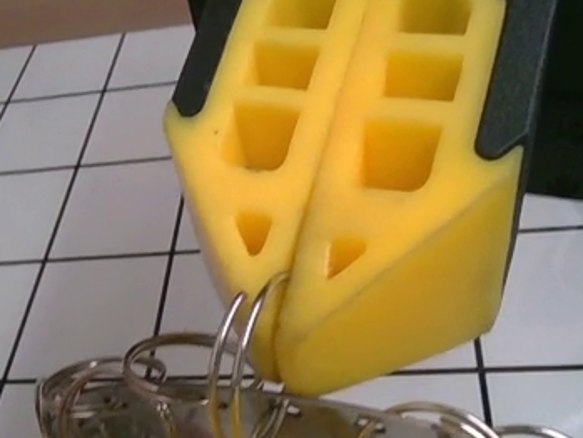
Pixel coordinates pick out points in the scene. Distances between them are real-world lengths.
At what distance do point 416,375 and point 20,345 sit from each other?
261 millimetres

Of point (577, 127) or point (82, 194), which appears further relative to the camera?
point (82, 194)

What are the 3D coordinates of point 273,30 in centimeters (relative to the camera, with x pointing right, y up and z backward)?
(-0.3, 2.8, -10.0)

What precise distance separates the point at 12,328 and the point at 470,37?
0.429 m

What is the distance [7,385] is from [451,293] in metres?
0.398

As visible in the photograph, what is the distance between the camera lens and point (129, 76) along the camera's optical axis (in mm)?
625

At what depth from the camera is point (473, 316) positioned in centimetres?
9.6

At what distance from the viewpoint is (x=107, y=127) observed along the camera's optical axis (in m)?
0.577

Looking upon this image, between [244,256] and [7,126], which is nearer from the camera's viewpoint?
[244,256]

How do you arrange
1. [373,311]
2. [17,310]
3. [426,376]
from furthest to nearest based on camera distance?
[17,310] → [426,376] → [373,311]

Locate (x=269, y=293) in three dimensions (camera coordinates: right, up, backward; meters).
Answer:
(-0.003, -0.009, -0.081)

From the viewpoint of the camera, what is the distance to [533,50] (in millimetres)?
88

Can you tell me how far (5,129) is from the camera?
1.975 feet

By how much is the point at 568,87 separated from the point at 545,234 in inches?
12.56

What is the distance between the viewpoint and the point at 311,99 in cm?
9.2

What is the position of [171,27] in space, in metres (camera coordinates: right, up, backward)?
(-0.122, 0.192, -0.669)

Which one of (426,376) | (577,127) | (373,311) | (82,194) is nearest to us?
(373,311)

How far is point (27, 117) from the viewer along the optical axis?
609 millimetres

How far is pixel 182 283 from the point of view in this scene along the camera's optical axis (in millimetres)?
450

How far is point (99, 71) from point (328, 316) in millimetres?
613

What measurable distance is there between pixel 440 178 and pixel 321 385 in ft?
0.101

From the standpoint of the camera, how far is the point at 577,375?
364mm
